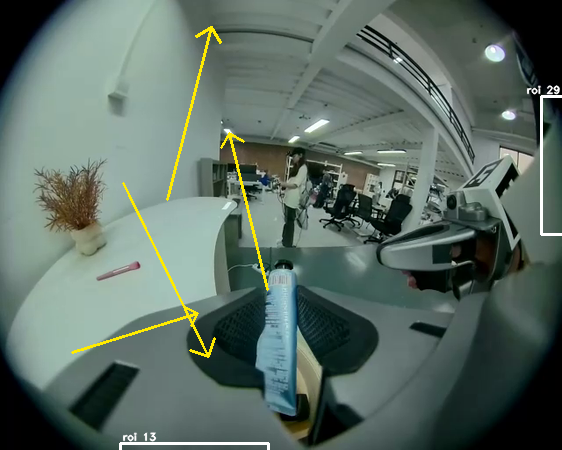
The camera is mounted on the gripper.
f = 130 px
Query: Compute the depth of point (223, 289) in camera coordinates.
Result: around 0.8 meters
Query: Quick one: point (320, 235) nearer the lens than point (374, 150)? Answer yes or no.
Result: yes
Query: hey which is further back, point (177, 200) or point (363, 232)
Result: point (363, 232)
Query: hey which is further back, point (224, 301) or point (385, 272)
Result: point (385, 272)
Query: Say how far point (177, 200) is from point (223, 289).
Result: around 0.7 meters
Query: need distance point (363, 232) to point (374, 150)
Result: around 3.9 meters
